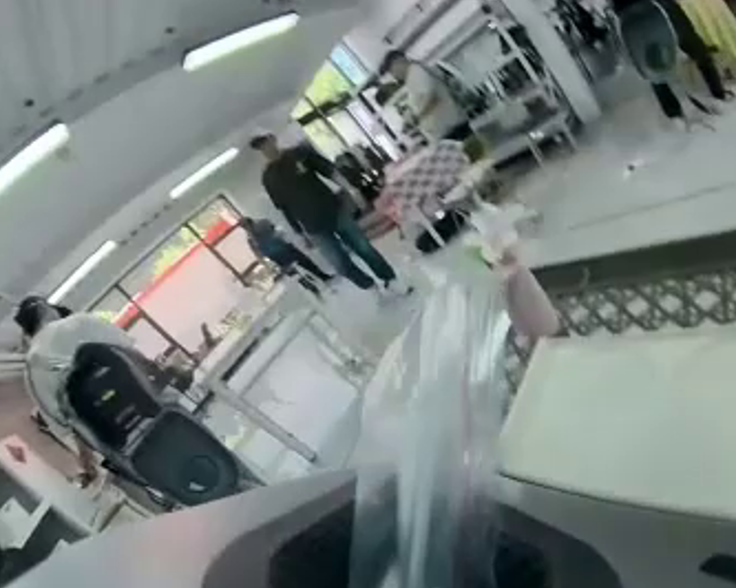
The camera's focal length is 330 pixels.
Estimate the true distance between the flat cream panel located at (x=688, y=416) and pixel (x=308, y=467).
2.16 m
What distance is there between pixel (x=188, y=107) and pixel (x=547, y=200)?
3.66 m
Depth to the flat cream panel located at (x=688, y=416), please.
0.17 m
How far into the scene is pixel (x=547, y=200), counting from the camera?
2.27 m
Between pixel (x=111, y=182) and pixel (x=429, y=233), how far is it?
3.50 m
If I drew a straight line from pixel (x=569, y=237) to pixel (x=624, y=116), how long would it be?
1.90 m
